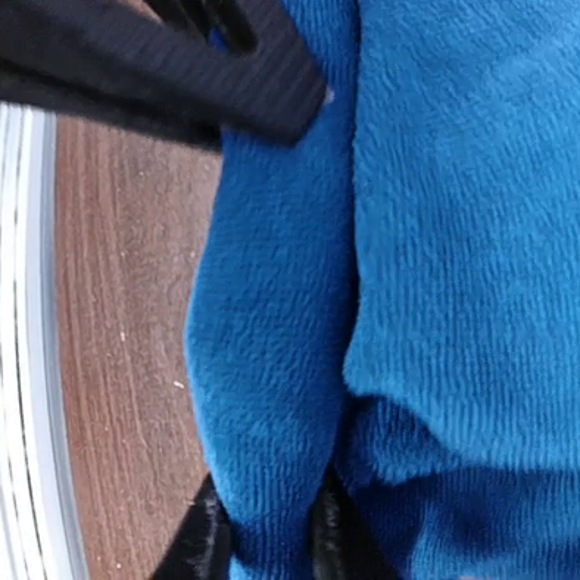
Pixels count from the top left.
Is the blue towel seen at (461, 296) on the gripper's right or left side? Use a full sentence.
Relative to the end effector, the blue towel falls on the right.
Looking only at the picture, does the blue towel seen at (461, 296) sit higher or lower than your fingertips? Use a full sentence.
In the picture, the blue towel seen at (461, 296) appears higher than the fingertips.
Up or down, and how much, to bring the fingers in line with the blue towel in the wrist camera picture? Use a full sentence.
The vertical component of the blue towel's offset from the gripper axis, in the wrist image, is 4.9 centimetres up.
